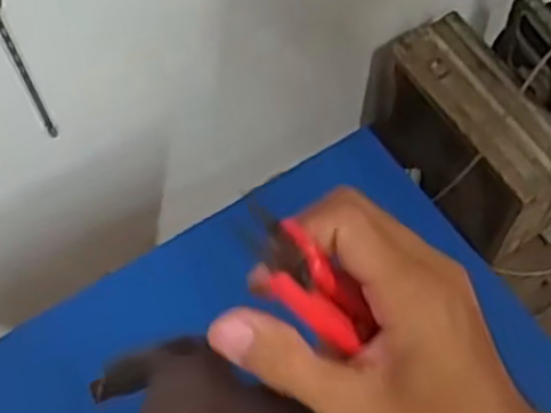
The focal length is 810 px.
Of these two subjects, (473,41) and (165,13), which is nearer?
(165,13)

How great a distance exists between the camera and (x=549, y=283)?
1.635m

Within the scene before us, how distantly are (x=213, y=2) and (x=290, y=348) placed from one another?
1.086 m

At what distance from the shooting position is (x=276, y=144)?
1.627 metres

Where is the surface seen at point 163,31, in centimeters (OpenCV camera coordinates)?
(-17.5, -27.4, 128.3)

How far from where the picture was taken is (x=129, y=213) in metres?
1.546

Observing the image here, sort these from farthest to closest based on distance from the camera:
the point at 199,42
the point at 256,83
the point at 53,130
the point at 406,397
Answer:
1. the point at 256,83
2. the point at 199,42
3. the point at 53,130
4. the point at 406,397

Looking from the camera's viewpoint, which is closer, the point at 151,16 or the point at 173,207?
the point at 151,16

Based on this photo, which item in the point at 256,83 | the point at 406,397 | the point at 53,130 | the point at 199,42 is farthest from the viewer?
the point at 256,83

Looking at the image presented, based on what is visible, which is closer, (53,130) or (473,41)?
(53,130)

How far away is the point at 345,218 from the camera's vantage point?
291mm

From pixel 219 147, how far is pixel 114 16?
397mm

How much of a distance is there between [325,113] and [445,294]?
139.1 centimetres

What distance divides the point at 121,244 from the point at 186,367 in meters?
1.313

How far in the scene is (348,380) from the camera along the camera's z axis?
0.284 metres

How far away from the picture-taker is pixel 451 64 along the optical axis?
152.6 centimetres

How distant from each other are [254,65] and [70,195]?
0.395 metres

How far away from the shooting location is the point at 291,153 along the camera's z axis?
5.475ft

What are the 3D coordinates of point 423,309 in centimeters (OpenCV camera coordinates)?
(5.2, 3.6, 28.1)

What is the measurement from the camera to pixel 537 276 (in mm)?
1638

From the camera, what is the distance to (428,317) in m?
0.281

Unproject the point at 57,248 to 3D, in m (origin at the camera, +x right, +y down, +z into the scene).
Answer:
(-0.398, 0.076, 1.486)

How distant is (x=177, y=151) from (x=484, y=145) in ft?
1.809
